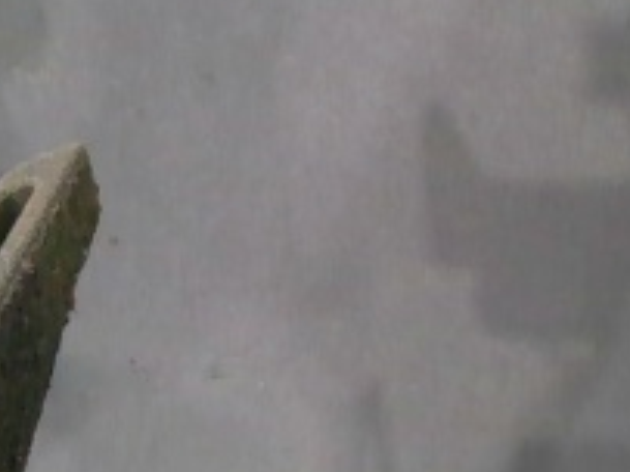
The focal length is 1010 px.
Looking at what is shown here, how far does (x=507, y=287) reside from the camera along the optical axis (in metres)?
0.318

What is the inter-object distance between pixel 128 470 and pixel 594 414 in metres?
0.173

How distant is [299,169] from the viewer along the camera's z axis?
0.333m

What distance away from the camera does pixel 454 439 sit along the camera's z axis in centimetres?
33.6

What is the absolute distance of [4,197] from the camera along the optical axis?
0.379 ft

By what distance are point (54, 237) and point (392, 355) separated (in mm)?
234

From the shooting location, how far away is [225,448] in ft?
1.202

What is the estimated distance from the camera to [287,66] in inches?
12.83

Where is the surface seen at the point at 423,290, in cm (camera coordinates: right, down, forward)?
(3.6, 1.8, 32.8)

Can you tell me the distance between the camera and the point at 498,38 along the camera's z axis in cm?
30.2

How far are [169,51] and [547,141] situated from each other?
128 millimetres

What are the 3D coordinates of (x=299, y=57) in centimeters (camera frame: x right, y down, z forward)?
(-0.4, -5.7, 32.4)

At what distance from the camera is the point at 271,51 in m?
0.326

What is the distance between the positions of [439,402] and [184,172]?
0.379 ft

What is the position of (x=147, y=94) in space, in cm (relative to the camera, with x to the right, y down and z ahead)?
(-5.6, -4.8, 34.4)

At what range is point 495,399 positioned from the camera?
1.078 feet

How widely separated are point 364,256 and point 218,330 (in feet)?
0.201

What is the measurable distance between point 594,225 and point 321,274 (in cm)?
9.2
